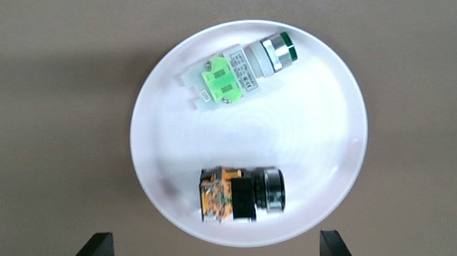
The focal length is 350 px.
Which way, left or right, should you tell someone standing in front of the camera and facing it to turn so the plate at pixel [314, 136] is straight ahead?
left
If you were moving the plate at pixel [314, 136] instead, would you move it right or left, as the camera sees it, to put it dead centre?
left
